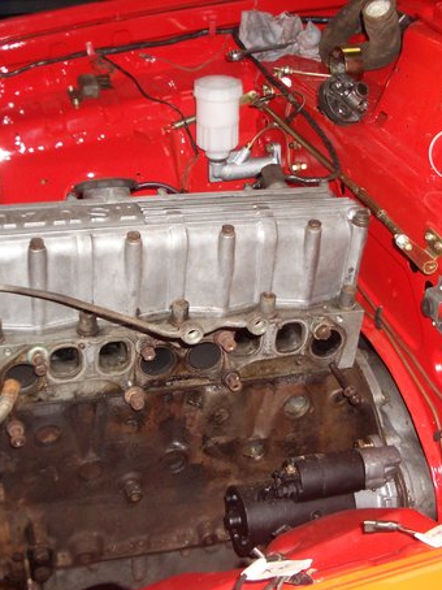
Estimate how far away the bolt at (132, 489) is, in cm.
94.8
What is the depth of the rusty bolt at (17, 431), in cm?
83.8
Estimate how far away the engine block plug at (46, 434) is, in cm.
91.0
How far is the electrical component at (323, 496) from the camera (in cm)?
96.2
